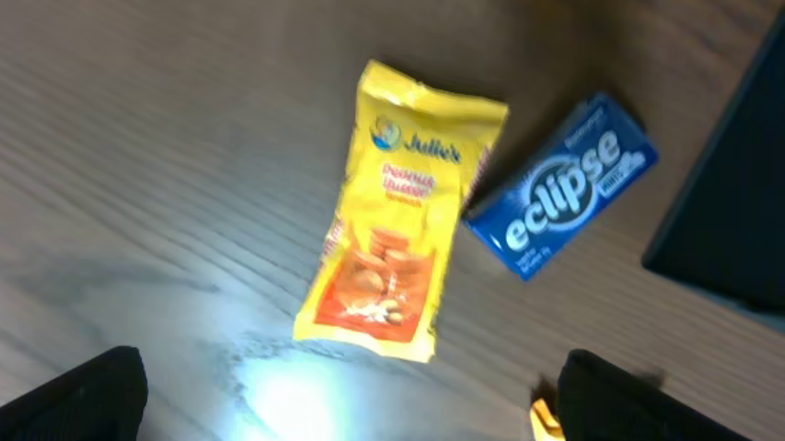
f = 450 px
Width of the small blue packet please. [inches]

1.4

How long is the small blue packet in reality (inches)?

3.0

